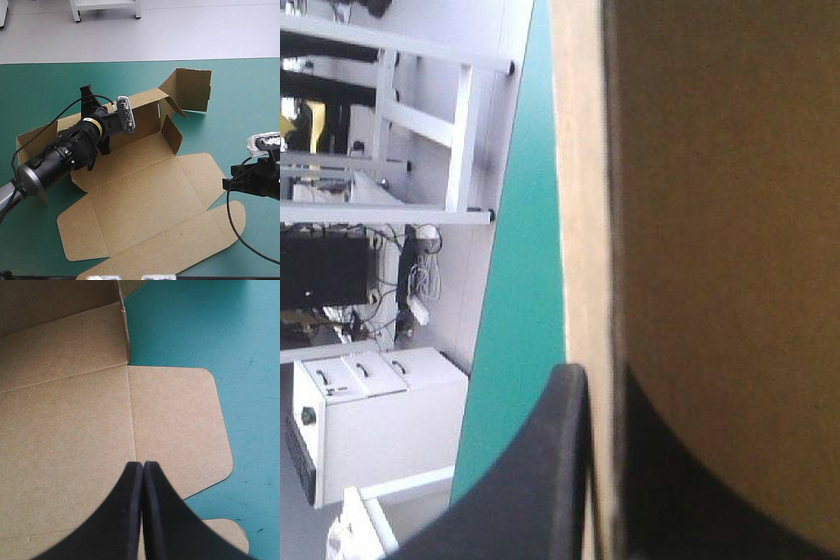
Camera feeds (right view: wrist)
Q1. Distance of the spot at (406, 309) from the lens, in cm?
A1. ~262.6 cm

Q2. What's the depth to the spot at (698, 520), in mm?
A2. ~66 mm

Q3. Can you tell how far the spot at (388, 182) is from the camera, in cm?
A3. ~286.1 cm

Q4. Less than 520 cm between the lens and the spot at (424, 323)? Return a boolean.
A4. True

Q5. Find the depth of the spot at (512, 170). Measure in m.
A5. ~0.533 m

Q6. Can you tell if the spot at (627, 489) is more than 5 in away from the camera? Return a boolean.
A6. False

